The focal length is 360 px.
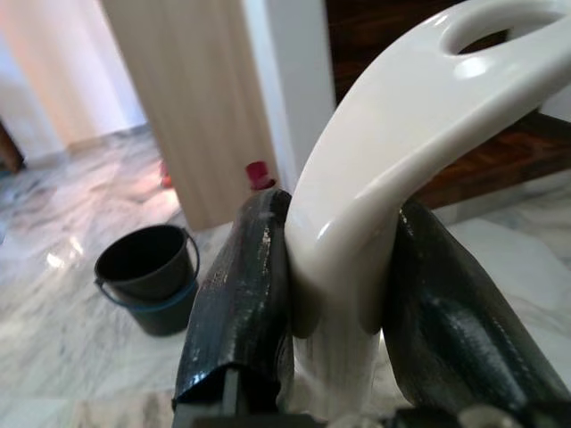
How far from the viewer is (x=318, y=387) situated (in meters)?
0.088

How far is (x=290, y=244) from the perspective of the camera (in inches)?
2.58

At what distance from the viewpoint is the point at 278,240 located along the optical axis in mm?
67

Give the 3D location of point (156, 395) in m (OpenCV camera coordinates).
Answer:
(-0.357, 0.518, 0.991)

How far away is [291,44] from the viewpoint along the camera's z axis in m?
0.928

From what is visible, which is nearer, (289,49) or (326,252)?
(326,252)

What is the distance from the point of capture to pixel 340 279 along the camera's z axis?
61 mm

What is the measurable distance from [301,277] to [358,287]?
0.010 meters

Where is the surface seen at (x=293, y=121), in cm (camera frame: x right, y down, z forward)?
(2.1, -24.5, 102.7)

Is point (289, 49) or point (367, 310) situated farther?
point (289, 49)

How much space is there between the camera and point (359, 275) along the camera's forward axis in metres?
0.061

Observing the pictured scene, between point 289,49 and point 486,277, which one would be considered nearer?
point 486,277

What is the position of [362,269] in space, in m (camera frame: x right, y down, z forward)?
(0.013, 0.010, 0.061)

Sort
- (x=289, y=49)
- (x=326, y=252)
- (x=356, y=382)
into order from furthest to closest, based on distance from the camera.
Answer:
(x=289, y=49), (x=356, y=382), (x=326, y=252)

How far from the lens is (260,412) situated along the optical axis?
3.05 inches

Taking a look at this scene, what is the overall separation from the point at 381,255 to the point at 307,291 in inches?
0.58

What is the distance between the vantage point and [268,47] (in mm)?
1000

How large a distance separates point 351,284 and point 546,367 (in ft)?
0.154

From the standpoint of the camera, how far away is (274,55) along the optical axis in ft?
3.150

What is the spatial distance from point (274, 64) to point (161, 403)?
970 mm

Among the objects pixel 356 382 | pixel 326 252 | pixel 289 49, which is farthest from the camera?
pixel 289 49

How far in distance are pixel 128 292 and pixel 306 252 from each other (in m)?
1.058

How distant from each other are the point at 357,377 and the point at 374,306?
1.13 inches
